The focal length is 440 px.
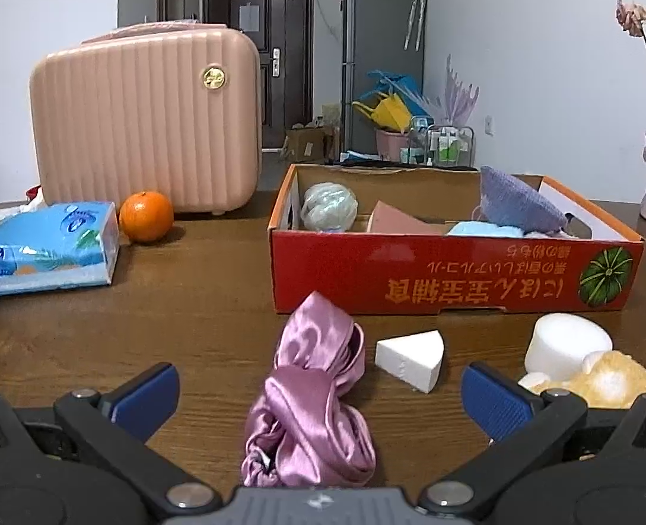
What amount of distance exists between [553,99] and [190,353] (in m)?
1.459

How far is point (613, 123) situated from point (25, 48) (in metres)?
3.142

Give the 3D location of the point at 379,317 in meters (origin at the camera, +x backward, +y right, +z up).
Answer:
(-0.343, 0.044, -0.043)

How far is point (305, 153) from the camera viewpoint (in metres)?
4.246

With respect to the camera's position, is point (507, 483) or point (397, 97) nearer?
point (507, 483)

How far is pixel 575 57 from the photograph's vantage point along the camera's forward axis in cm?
111.8

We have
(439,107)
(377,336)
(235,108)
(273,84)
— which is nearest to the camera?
(377,336)

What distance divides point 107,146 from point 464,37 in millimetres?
2121

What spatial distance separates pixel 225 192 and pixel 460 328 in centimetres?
33.1

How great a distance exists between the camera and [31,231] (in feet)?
1.175

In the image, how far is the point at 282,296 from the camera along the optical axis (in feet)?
1.115

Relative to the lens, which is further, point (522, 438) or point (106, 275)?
point (106, 275)

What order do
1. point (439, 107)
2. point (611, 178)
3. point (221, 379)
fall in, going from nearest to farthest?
1. point (221, 379)
2. point (611, 178)
3. point (439, 107)

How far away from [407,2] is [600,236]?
2881 millimetres

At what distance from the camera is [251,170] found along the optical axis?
1.755 feet

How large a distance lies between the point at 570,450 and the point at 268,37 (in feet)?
16.035

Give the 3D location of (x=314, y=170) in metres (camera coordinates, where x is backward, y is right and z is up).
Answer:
(-0.521, -0.011, 0.109)

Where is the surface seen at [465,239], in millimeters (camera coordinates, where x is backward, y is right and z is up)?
(-315, 105, 17)

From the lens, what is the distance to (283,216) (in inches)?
14.65

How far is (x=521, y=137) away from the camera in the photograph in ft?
5.082

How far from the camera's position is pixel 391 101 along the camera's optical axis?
8.513 feet

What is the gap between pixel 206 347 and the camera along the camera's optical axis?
1.004 feet

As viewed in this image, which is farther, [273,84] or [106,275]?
[273,84]
